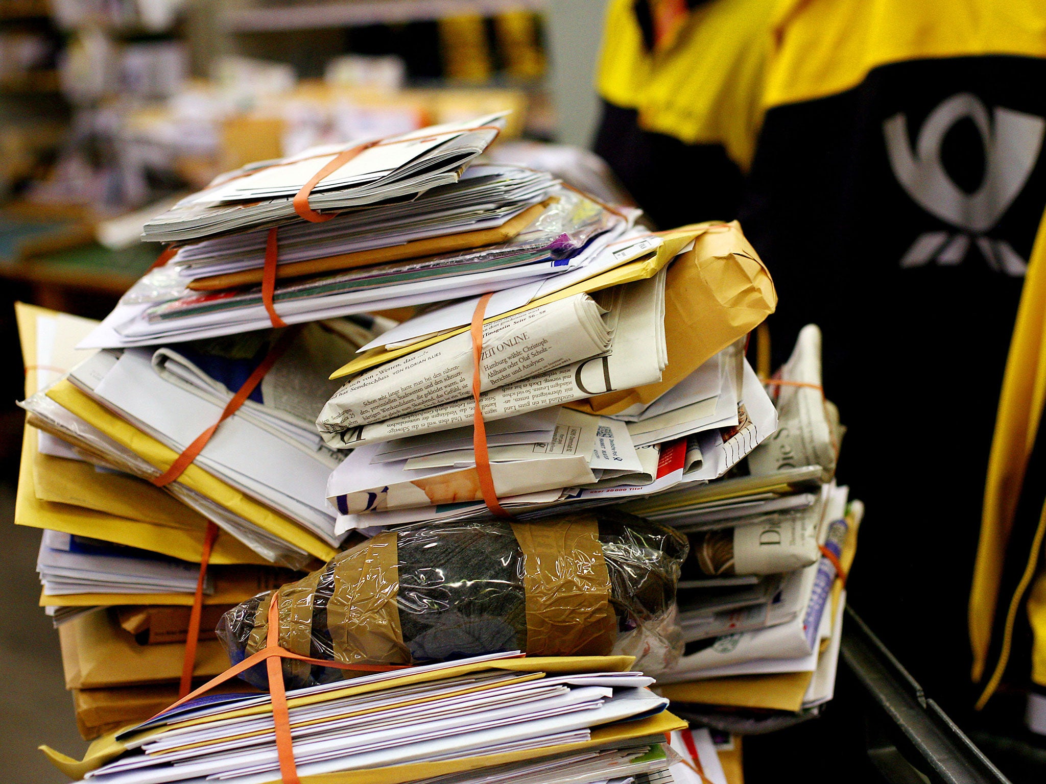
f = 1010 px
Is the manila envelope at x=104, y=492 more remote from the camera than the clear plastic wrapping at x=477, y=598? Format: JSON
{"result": true}
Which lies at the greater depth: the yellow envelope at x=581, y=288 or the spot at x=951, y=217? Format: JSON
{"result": "spot at x=951, y=217"}
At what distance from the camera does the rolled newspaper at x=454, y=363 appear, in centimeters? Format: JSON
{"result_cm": 75.6}
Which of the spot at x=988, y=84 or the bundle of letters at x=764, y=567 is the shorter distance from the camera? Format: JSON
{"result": "bundle of letters at x=764, y=567"}
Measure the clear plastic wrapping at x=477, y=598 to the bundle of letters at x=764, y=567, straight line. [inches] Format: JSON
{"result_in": 9.8}
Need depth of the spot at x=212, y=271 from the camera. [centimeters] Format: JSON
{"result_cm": 86.6}
